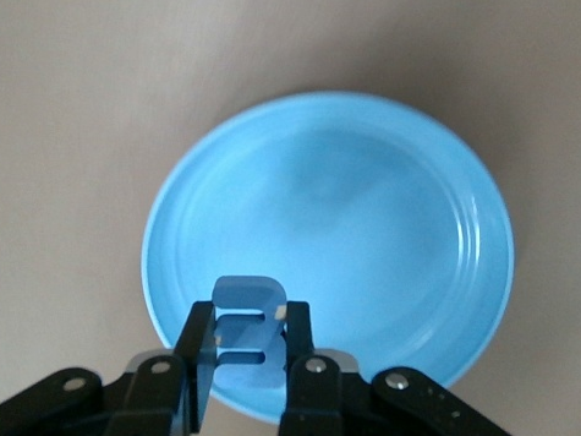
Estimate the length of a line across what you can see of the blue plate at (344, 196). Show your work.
Actual size ≈ 18.8 cm
Opposite edges: (155, 201), (513, 262)
Size in pixels = sqrt((513 - 155)^2 + (262 - 201)^2) = 363 px
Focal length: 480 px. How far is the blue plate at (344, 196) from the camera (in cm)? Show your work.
Depth = focal length * actual size / size in pixels = 480 * 18.8 / 363 = 24.9 cm
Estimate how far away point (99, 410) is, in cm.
10.8
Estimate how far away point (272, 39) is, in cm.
24.8
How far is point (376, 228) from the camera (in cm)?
26.3
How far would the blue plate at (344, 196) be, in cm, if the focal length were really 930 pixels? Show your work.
Depth = focal length * actual size / size in pixels = 930 * 18.8 / 363 = 48.2 cm
